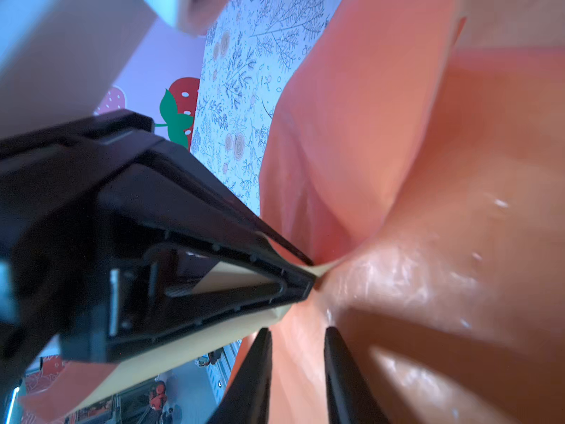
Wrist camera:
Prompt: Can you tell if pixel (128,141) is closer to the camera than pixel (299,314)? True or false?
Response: true

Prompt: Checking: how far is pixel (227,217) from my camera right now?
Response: 3.4 inches

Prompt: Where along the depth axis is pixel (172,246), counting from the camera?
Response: 2.9 inches

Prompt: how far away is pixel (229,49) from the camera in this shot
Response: 15.2 inches

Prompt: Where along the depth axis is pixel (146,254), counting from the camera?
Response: 2.9 inches

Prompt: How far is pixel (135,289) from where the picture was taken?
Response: 3.2 inches

